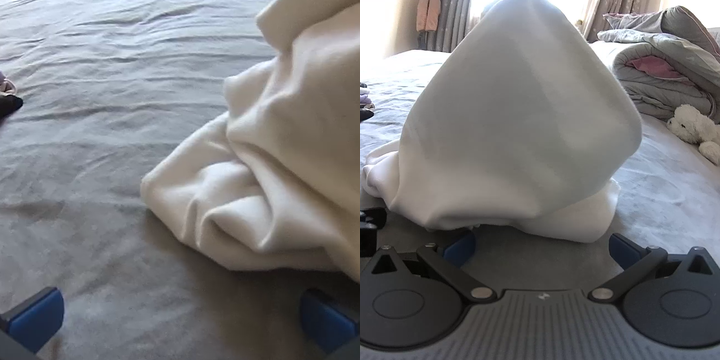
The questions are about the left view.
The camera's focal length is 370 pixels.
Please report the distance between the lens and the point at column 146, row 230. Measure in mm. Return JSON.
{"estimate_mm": 191}
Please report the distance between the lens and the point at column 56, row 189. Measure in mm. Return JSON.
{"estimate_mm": 221}
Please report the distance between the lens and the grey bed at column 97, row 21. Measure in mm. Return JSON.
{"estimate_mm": 543}
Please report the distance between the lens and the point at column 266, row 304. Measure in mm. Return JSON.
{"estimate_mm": 152}
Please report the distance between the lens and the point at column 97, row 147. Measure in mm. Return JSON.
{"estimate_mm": 256}
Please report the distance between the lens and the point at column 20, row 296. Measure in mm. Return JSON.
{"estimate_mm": 159}
